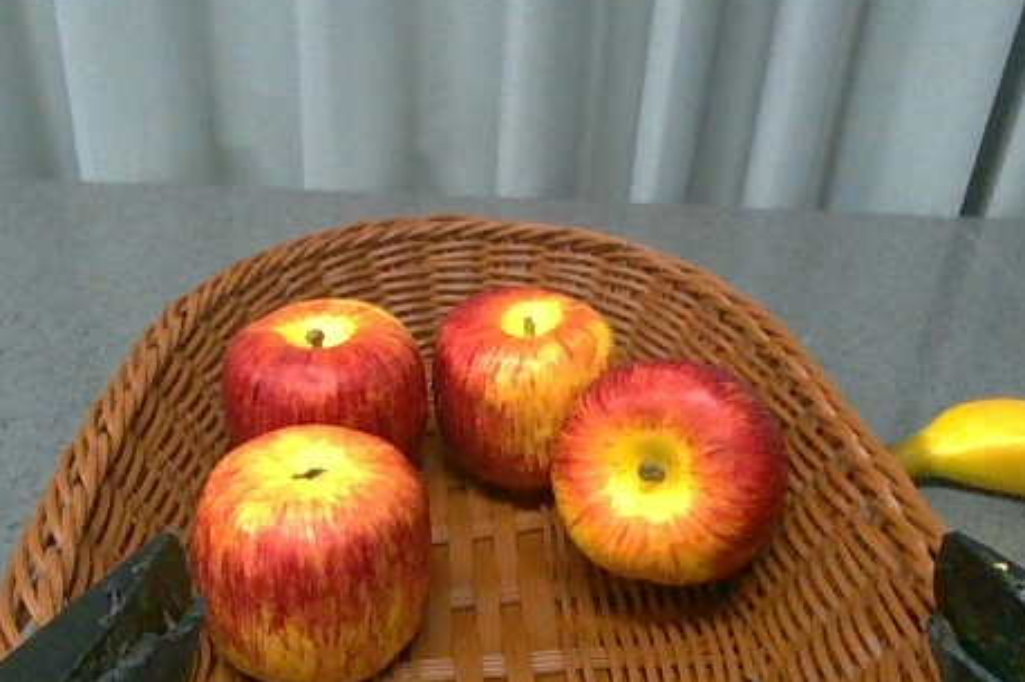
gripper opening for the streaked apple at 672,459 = 0.068 m.
